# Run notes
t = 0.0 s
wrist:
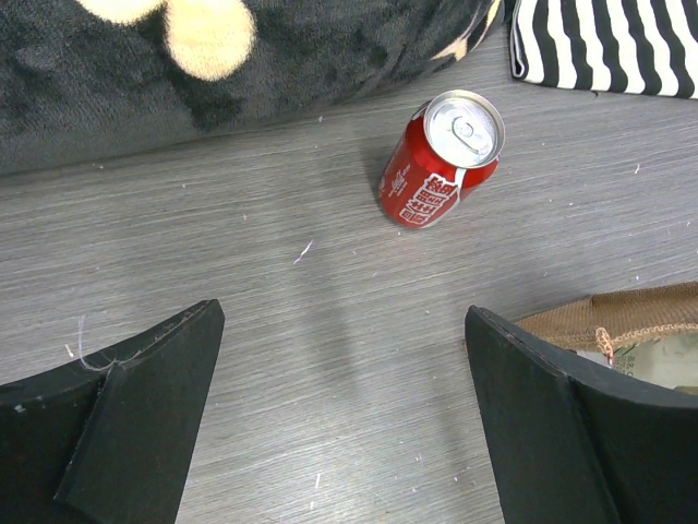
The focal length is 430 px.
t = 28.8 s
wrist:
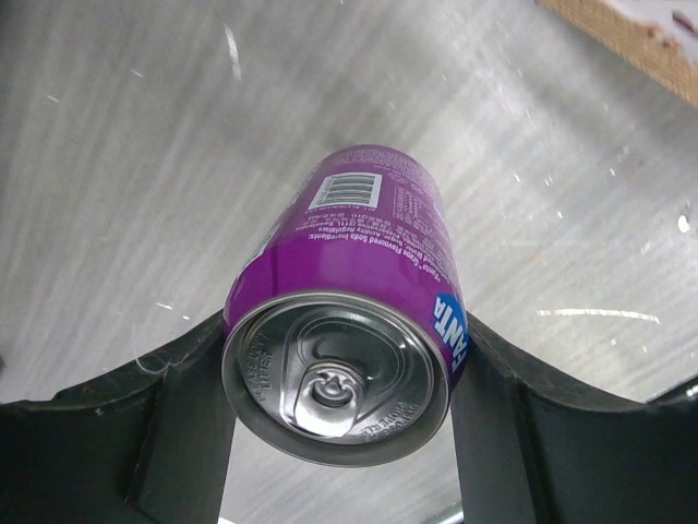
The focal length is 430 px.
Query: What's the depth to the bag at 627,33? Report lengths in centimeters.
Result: Somewhere near 19.4 cm.
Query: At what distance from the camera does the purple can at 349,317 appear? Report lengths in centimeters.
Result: 9.8 cm.
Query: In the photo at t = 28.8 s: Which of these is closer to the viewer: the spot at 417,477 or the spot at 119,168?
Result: The spot at 119,168 is closest.
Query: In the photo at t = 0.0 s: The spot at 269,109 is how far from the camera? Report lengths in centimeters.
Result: About 27.7 cm from the camera.
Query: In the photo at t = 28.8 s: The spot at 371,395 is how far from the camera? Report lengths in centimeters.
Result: The camera is 10.8 cm from the spot at 371,395.
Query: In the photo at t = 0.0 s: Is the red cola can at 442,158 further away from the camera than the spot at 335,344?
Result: No
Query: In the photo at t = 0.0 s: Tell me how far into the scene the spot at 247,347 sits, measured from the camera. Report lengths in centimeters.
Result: About 32.8 cm from the camera.
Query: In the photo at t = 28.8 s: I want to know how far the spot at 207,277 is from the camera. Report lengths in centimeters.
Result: Around 29.9 cm.
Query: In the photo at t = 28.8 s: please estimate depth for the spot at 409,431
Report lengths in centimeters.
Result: I'd estimate 11.2 cm.
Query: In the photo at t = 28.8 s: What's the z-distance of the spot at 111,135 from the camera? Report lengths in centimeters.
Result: Maybe 24.9 cm.
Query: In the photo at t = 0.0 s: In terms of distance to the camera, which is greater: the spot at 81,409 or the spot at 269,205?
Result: The spot at 269,205 is farther.
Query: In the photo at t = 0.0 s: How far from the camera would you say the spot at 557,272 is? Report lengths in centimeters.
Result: Depth: 38.2 cm.
